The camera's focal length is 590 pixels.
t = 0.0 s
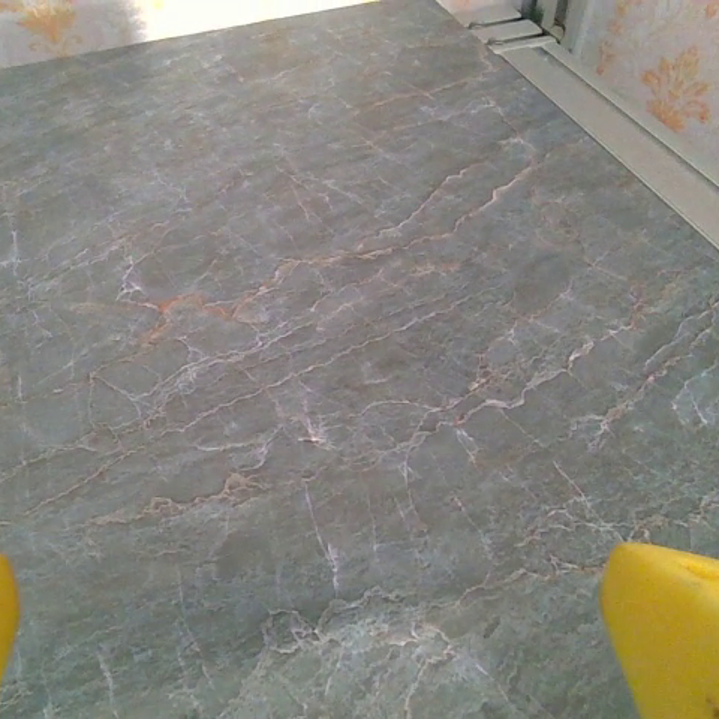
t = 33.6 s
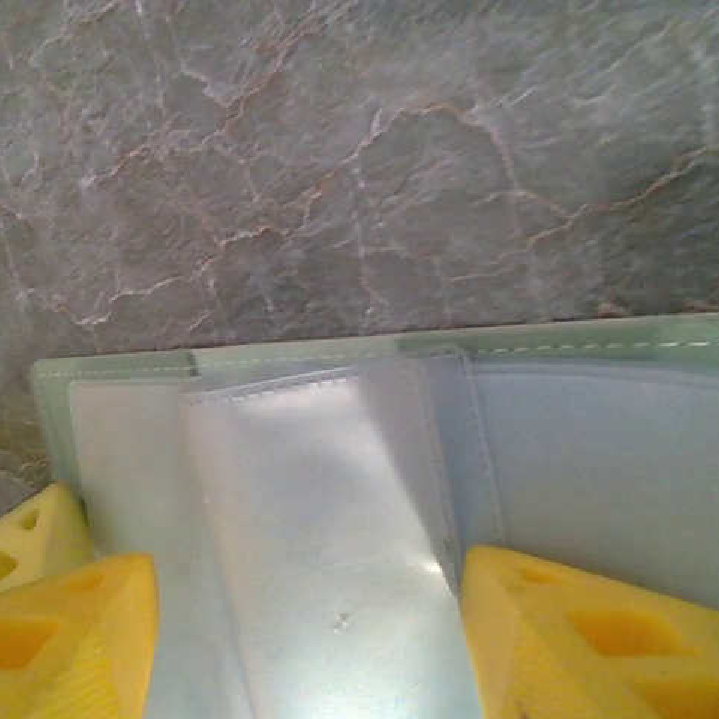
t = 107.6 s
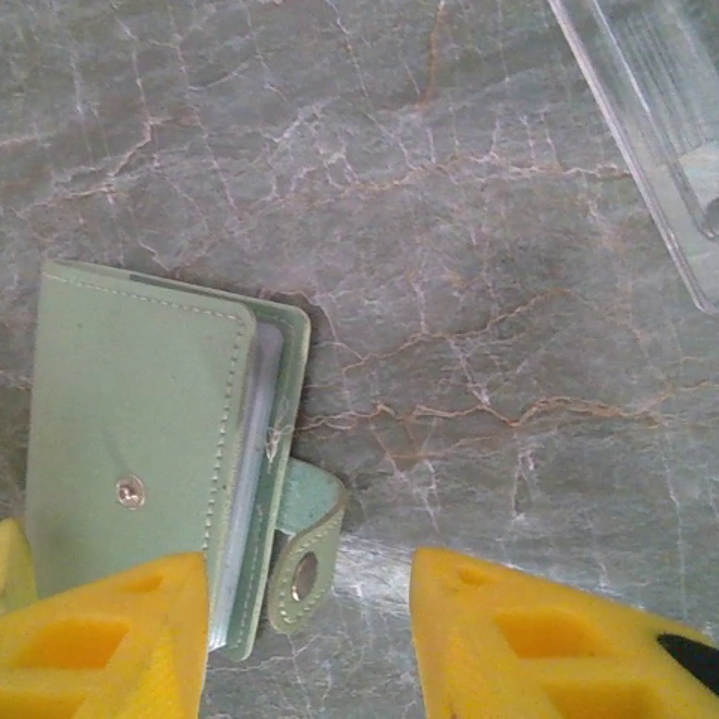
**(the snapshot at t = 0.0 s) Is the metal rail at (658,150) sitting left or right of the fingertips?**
Right

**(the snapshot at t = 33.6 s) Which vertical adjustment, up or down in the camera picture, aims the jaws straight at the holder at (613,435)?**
Up

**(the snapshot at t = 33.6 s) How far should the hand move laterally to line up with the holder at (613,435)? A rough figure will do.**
43 mm right

